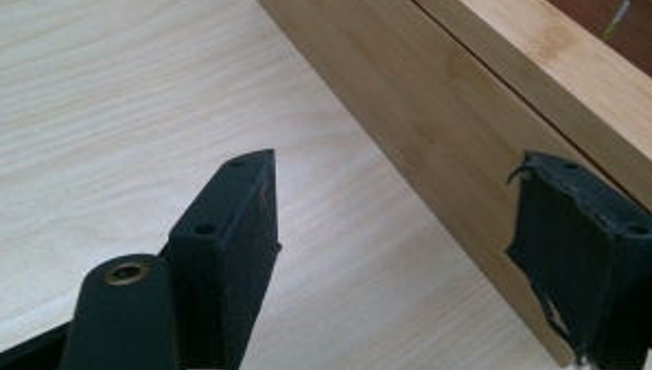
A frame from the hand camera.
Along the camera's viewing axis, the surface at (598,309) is 71 millimeters out.
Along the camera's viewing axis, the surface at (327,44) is 211 millimeters out.
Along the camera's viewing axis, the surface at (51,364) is 66 millimeters out.
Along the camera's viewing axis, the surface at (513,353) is 160 millimeters out.
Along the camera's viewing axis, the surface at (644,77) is 113 millimeters out.
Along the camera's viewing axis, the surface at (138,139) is 205 millimeters out.
